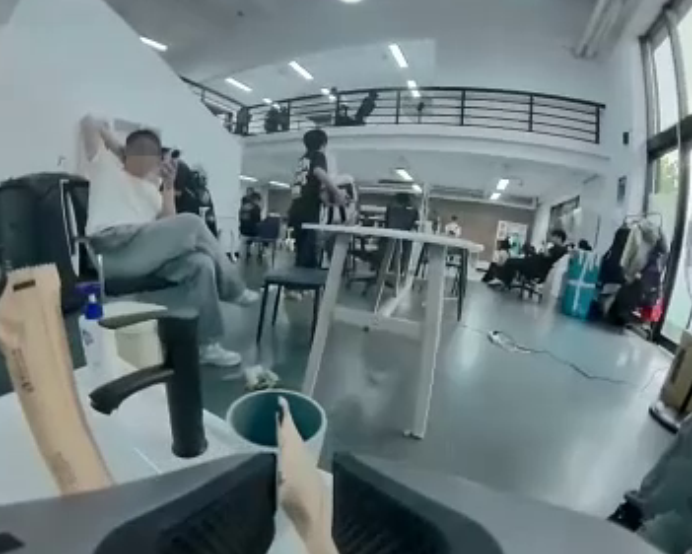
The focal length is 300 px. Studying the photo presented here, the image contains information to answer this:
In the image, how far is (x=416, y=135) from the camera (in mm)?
5270

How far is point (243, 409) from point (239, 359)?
1.306 metres

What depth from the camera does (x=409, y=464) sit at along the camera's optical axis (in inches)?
35.49

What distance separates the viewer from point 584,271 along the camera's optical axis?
11.075 feet

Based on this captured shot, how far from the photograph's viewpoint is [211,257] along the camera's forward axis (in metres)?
1.361

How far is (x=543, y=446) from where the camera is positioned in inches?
40.75

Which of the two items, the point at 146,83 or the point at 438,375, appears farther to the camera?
the point at 146,83

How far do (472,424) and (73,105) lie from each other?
4.361 m

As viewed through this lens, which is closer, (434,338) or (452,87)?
(434,338)

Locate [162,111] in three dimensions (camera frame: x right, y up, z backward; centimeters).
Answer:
(-235.5, 228.2, -333.6)

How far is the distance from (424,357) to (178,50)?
864.5cm

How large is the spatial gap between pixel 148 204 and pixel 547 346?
306.6cm

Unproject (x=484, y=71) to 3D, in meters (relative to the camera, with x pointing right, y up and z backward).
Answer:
(2.621, 3.855, -4.946)

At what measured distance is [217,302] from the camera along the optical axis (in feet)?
4.449

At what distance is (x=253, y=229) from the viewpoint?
512.9 cm

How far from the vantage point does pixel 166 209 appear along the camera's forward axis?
1.466 meters

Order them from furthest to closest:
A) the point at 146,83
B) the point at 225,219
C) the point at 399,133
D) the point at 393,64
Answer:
the point at 393,64
the point at 399,133
the point at 225,219
the point at 146,83
